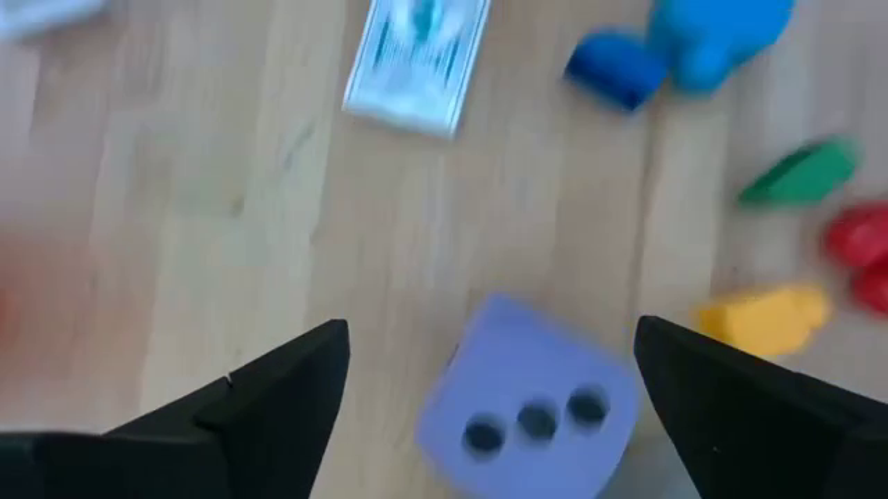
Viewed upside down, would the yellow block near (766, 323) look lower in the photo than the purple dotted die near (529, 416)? yes
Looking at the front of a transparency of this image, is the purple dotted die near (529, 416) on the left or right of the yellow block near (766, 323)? left
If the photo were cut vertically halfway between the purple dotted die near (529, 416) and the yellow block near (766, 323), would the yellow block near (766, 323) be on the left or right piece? right
